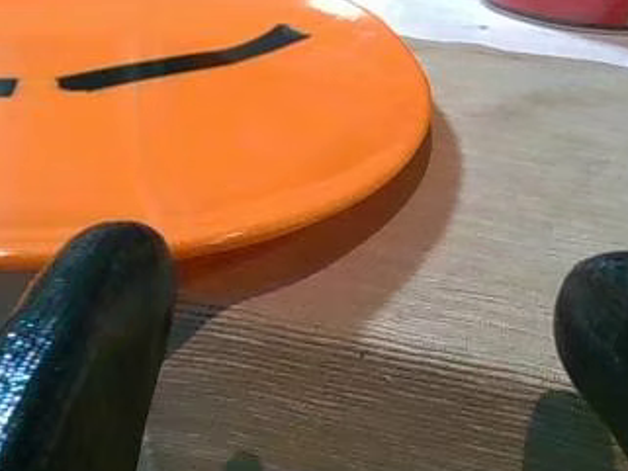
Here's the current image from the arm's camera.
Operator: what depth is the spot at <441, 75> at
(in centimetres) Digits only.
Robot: 29.4
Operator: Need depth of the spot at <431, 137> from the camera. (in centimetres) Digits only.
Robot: 23.5
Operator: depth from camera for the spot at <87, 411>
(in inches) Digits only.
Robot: 2.8
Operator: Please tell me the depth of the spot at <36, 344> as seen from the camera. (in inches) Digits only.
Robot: 2.7
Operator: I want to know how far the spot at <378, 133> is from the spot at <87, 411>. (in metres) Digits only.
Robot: 0.144
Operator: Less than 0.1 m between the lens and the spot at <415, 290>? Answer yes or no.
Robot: no
